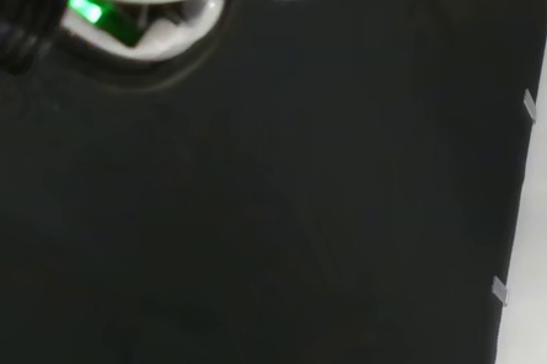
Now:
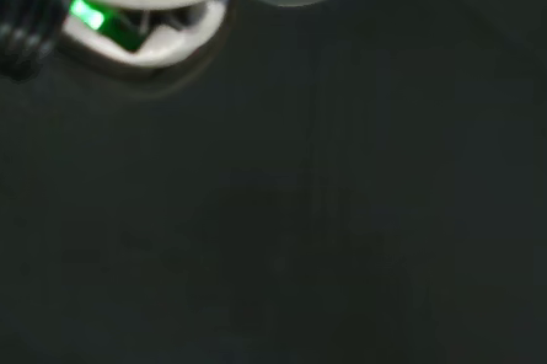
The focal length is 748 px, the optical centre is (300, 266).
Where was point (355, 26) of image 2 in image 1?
out of view
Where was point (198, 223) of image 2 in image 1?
[125, 94]
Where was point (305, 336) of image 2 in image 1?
[194, 234]
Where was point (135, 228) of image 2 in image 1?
[64, 80]
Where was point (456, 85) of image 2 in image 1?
[386, 37]
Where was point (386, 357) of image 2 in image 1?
[258, 273]
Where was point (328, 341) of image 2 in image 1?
[213, 245]
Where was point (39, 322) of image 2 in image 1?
out of view
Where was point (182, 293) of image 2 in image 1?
[93, 159]
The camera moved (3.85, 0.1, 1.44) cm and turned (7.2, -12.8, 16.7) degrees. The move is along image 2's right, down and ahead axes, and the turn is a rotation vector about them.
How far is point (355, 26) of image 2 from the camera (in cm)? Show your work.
In image 1: out of view, so can't triangulate
Depth by eye: about 55.6 cm
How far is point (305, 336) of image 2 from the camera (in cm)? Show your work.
In image 1: (194, 234)
Lens distortion: small
Without the rotation = (194, 234) rotated by (-7.2, 12.8, -16.7) degrees = (369, 335)
Shift in x = 369 - 305 = 64 px
Pixels from centre = 369 - 300 = 69 px
Depth = (focal length * move right - pixels from centre * move ahead) / shift = (748 * 3.85 - 69 * 1.44) / 64 = (2879.8 - 99.36) / 64 = 2780.44 / 64 = 43.4 cm
